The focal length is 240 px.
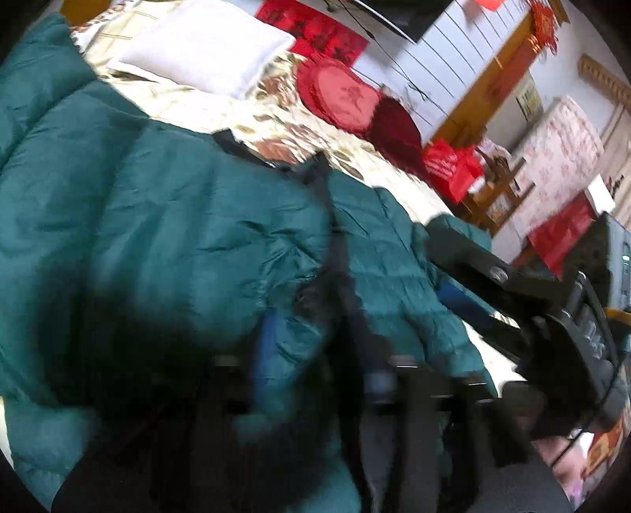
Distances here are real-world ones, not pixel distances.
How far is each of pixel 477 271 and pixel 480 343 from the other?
0.34 m

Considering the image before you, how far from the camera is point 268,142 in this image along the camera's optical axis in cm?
37.2

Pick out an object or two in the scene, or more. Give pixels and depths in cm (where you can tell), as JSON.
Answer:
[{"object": "floral sheet", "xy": [275, 126], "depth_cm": 44.0}, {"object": "large teal puffer jacket", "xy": [177, 236], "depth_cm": 14.5}, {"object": "white pillow", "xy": [205, 47]}, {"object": "red round cushion", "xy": [347, 98], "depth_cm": 82.5}]

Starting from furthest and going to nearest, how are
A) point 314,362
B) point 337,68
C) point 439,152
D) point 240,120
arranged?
point 439,152 > point 337,68 > point 240,120 > point 314,362

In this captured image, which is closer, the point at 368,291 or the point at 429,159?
the point at 368,291

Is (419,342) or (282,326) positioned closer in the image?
(282,326)

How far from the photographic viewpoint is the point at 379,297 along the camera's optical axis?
22.1 centimetres

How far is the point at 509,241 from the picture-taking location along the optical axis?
129.8 cm

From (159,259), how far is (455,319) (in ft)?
1.09

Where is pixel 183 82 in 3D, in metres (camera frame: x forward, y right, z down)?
(0.397, -0.299, -0.409)

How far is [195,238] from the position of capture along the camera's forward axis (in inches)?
6.03

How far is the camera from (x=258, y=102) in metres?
0.62

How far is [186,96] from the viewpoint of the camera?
36.2 centimetres

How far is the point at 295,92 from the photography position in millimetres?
764

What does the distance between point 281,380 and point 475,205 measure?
4.456ft

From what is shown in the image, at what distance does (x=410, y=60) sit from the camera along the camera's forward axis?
0.80 metres

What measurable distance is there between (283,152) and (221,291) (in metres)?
0.30

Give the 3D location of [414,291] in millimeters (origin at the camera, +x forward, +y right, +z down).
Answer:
(265, 120, 40)
